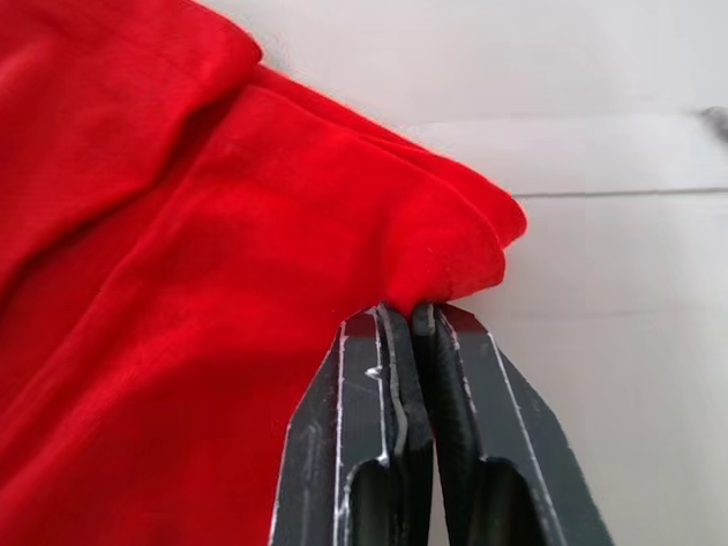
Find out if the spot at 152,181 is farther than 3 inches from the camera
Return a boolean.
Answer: True
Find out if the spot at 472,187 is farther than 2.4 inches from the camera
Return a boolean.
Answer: True
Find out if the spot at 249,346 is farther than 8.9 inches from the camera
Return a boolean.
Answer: False
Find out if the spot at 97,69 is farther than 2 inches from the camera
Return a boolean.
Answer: True
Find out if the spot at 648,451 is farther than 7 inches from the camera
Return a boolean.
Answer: False
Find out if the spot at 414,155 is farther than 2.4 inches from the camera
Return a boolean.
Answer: True
